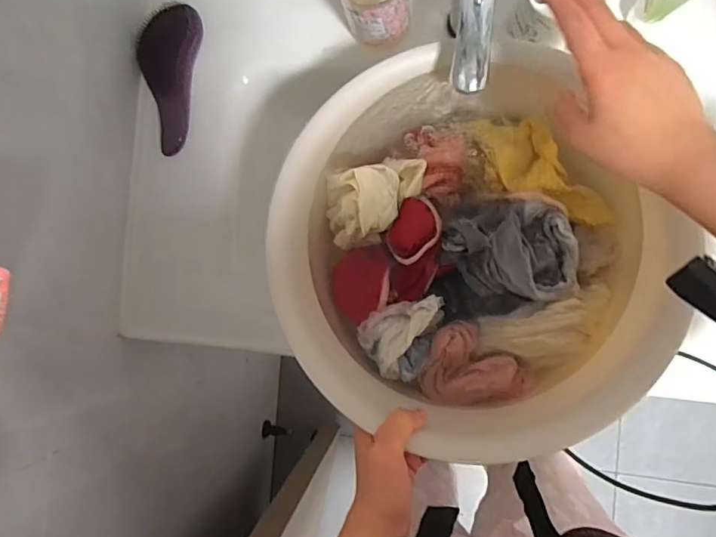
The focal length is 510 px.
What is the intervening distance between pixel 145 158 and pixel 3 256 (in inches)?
9.11

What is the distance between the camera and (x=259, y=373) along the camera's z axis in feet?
3.999

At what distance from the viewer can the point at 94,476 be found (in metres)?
0.636

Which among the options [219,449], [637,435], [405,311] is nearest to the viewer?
[405,311]

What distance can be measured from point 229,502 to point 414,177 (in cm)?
91.2

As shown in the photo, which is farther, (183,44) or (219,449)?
(219,449)

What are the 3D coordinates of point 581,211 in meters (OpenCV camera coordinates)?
(0.220, -0.057, 0.508)

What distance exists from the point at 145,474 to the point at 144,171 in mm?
457

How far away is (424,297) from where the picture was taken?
511 mm

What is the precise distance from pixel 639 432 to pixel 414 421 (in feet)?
3.635

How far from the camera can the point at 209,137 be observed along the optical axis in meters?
0.647

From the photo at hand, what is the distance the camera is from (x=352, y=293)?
0.559 meters

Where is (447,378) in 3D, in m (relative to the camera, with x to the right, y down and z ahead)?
(0.089, 0.109, 0.515)

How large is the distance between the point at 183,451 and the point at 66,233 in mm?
509

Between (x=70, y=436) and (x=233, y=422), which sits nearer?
(x=70, y=436)

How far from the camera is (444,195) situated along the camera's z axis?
51.7 centimetres

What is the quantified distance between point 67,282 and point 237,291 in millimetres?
203

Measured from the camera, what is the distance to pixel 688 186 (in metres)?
0.329

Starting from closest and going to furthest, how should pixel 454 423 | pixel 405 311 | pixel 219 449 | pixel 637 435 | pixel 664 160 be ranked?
pixel 664 160 → pixel 454 423 → pixel 405 311 → pixel 219 449 → pixel 637 435

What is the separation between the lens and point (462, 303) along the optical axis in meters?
0.515

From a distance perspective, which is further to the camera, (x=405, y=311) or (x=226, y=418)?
(x=226, y=418)

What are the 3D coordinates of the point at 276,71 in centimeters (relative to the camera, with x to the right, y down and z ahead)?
(-10.2, -24.7, 63.1)

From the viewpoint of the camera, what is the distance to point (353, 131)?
20.71 inches
